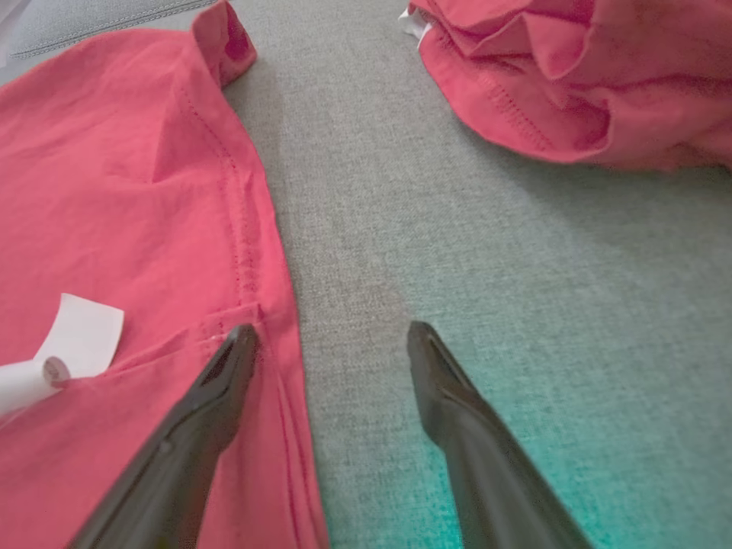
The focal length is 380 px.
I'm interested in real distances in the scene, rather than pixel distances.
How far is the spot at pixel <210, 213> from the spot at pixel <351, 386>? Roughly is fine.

Somewhere around 7 cm.

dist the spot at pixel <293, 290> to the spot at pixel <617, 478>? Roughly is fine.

About 9 cm apart.

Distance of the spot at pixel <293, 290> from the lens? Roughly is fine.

Estimated at 11 cm.

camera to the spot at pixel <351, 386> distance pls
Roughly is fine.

Its depth is about 10 cm.

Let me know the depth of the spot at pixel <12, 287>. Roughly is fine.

Looks like 11 cm.

